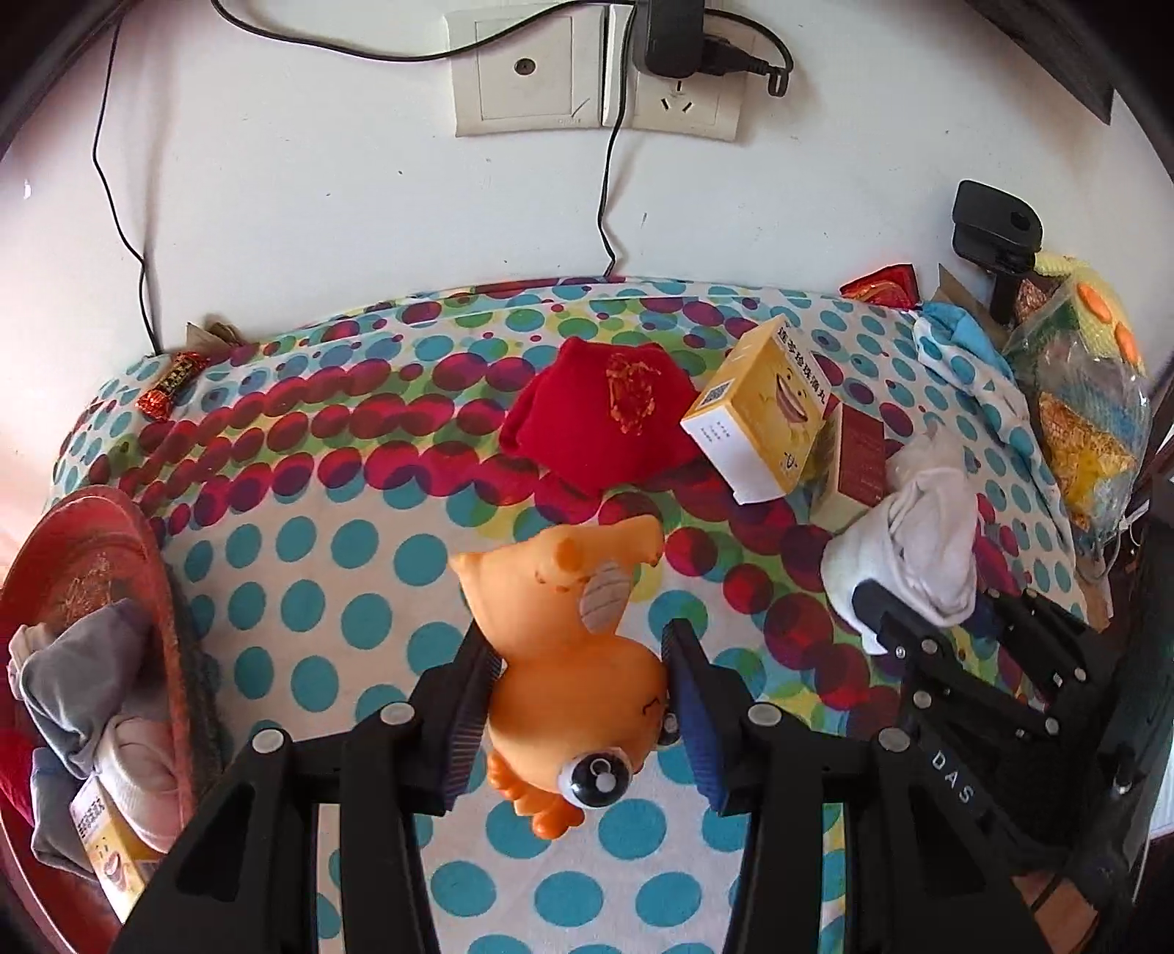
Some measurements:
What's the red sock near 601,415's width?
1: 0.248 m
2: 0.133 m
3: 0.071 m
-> 3
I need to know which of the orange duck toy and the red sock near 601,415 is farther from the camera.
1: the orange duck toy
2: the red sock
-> 2
